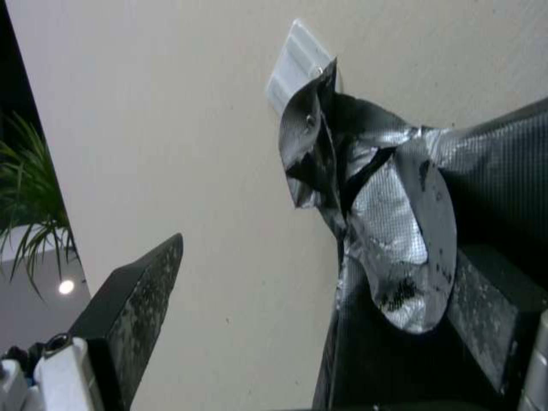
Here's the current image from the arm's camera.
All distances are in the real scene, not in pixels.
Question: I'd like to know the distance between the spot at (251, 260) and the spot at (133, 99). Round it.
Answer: 25 cm.

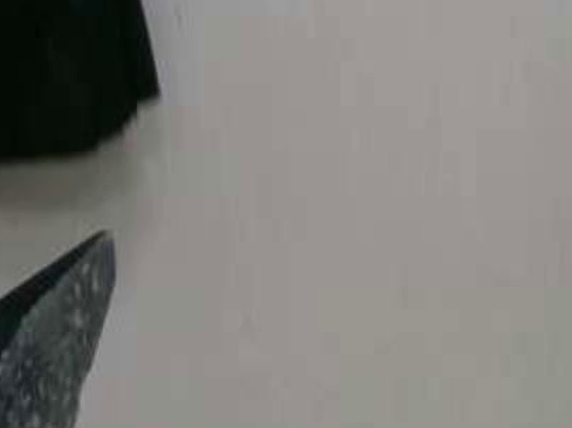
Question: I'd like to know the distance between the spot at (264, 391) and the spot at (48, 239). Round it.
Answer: 18 cm.

